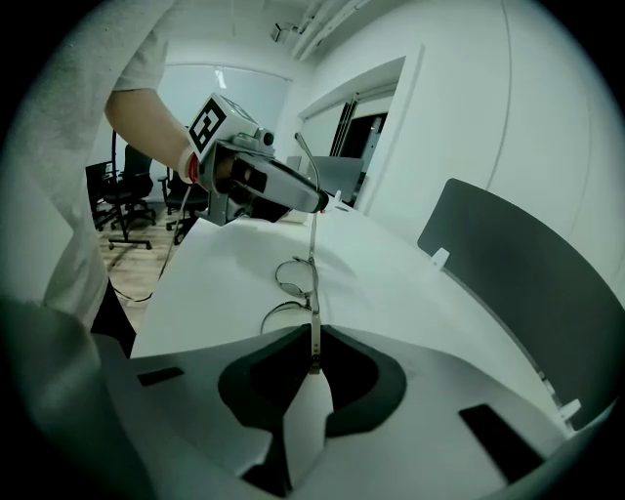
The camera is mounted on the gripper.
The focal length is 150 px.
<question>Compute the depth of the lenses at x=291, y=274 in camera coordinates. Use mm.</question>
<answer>190 mm or so.</answer>
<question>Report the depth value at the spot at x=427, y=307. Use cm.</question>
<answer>20.4 cm or so.</answer>
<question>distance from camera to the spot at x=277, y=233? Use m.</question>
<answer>Looks like 0.275 m.</answer>
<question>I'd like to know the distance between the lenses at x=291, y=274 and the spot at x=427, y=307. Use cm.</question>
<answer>Roughly 22.7 cm in a straight line.</answer>
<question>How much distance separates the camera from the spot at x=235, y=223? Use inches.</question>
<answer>10.5 in from the camera.</answer>
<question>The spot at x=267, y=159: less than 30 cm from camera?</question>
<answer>Yes</answer>
